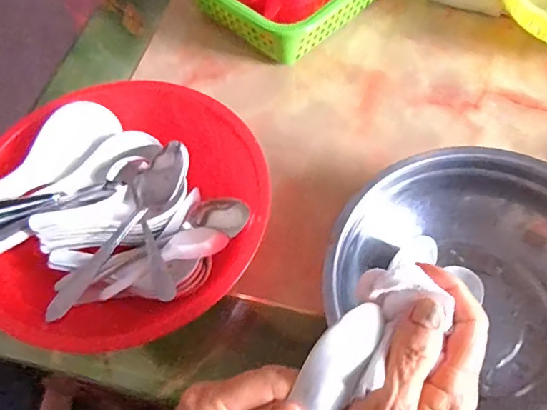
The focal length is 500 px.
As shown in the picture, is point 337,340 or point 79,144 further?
point 79,144

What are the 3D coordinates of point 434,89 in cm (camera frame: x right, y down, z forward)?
(18.5, -13.2, 56.9)

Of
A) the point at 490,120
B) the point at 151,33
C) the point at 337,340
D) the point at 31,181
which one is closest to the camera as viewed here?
the point at 337,340

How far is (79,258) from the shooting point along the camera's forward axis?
16.60 inches

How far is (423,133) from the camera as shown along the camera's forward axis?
0.54 m

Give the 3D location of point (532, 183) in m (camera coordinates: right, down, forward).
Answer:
(0.226, -0.018, 0.431)

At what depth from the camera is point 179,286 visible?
399mm

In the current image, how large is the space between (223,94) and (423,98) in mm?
229

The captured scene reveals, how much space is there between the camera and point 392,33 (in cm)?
62.5

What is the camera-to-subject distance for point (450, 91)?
0.57 m

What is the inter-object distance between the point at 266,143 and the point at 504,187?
23.6cm

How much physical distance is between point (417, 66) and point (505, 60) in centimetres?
10.9

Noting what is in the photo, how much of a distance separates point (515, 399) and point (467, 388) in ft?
0.62

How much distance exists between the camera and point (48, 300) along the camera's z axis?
39.9cm

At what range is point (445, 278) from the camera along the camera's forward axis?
263 mm

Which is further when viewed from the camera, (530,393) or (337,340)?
(530,393)

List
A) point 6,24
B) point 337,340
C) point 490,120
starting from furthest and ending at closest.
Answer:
1. point 6,24
2. point 490,120
3. point 337,340

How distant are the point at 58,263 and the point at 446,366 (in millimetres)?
315

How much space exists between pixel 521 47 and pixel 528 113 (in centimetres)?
10.7

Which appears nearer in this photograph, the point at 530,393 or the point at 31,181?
the point at 530,393

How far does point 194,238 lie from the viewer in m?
0.42

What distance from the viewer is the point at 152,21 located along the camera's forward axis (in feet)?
2.09

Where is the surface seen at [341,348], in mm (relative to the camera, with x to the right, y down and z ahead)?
(33, 70, 244)
